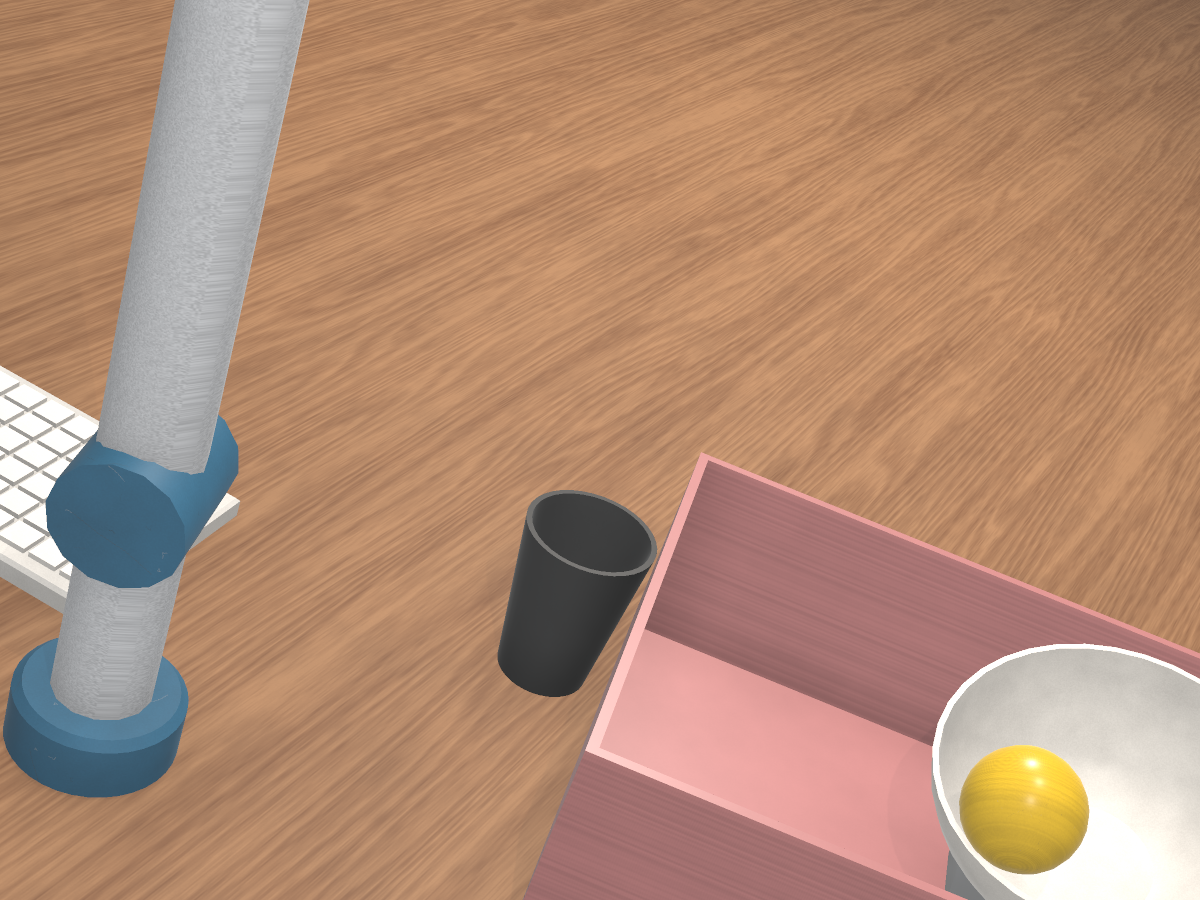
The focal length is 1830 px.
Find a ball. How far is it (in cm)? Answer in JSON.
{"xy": [1024, 809], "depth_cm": 79.0}
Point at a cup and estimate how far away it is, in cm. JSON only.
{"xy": [566, 594], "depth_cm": 90.8}
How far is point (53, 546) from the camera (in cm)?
90.6
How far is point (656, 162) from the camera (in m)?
1.582
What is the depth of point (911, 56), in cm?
205.6
